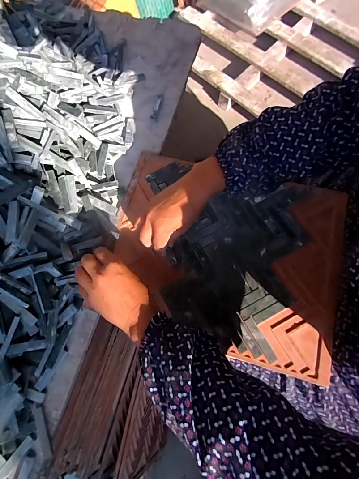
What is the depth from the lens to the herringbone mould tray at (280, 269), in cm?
40.4
